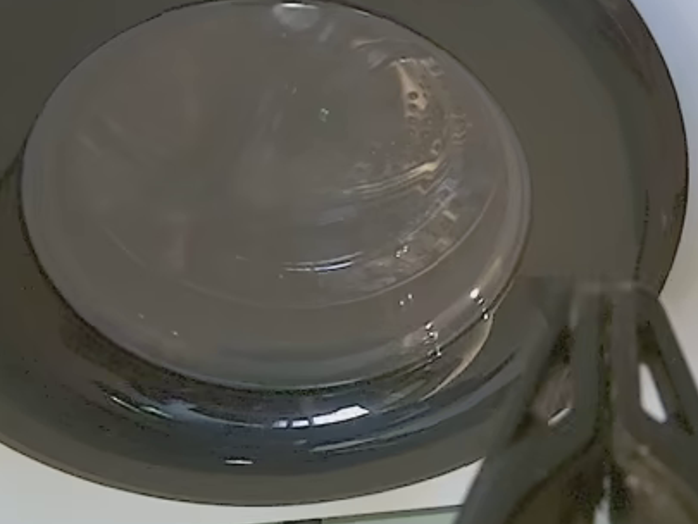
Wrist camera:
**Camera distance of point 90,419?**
Estimated at 63.1 centimetres.

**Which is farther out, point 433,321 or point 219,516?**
I think point 219,516.

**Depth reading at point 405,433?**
Approximately 67.1 centimetres.

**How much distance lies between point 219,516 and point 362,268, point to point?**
My estimate is 25.3 centimetres.

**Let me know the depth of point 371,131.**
55.3 centimetres or so.

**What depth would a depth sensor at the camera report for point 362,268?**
Close to 62.0 centimetres.

